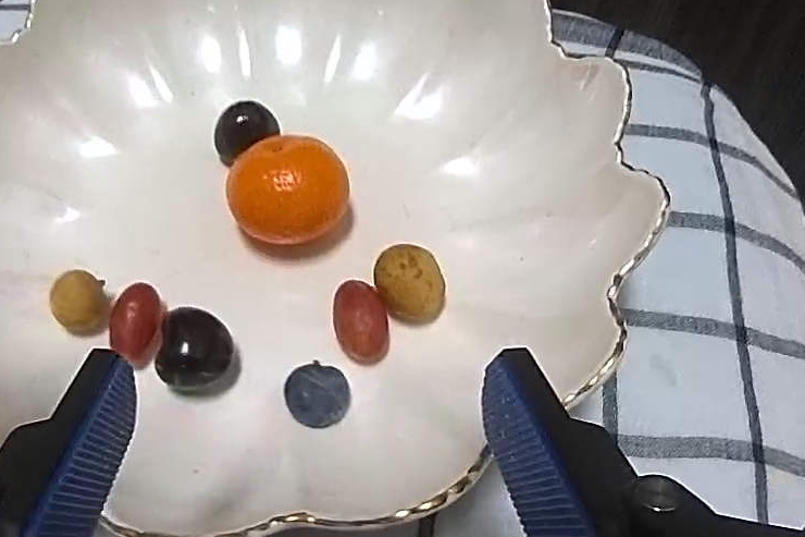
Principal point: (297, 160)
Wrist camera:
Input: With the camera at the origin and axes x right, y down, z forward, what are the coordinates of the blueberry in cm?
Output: (0.2, 7.1, 21.6)
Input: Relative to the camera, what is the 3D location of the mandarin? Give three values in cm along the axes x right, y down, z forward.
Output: (-0.7, 0.3, 24.6)
